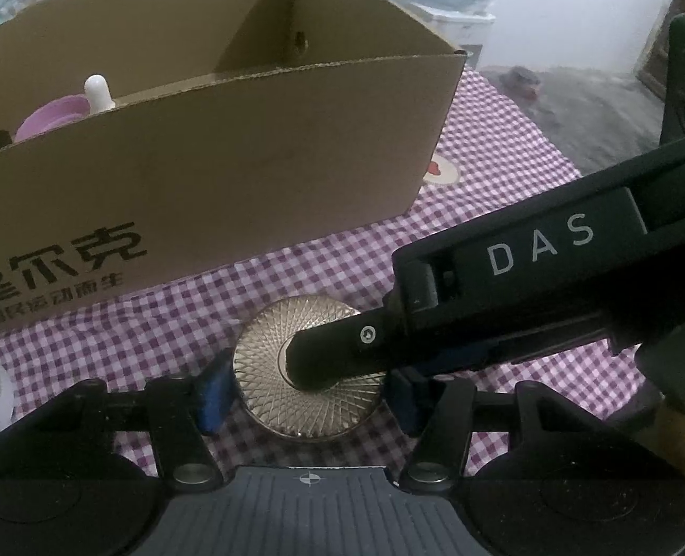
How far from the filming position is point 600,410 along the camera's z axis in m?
0.18

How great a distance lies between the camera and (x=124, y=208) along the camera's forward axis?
0.448 feet

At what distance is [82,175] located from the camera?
4.48 inches

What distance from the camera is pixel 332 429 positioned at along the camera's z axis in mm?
121

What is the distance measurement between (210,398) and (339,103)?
11.3 centimetres

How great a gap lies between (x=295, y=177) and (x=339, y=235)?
0.196 ft

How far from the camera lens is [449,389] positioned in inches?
3.99

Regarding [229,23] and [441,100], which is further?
[229,23]

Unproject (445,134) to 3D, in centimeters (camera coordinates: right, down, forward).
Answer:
(8.3, -11.2, 29.1)

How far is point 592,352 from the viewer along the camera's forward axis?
0.20m

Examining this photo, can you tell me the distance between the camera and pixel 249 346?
13.2 centimetres

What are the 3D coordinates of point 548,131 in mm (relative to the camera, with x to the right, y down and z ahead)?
(726, -497, 1184)

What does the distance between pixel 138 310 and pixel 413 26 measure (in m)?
0.20

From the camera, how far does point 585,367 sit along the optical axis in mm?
195

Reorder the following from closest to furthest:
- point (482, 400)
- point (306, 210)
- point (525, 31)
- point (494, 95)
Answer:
point (482, 400) → point (306, 210) → point (494, 95) → point (525, 31)

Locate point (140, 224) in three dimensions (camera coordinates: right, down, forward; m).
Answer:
(-0.083, -0.022, 0.148)

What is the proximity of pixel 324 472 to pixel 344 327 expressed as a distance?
5.2 cm

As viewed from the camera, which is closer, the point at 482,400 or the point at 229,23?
the point at 482,400

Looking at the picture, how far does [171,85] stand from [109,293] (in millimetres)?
207

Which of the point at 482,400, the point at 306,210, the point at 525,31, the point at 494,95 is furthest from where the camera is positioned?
the point at 525,31

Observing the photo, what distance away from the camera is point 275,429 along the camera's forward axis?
0.12 metres

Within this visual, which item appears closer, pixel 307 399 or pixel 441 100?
pixel 307 399

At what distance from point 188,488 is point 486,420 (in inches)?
2.89
